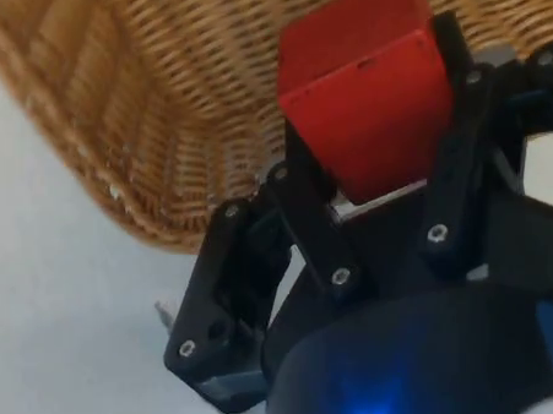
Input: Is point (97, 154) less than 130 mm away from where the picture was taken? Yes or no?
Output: No
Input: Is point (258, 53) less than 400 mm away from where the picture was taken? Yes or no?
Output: Yes
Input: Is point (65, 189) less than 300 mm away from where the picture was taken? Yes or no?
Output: No
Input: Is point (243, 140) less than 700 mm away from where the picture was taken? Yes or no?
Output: Yes
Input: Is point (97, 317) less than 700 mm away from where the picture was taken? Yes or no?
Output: Yes
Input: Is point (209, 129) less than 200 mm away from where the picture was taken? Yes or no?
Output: No
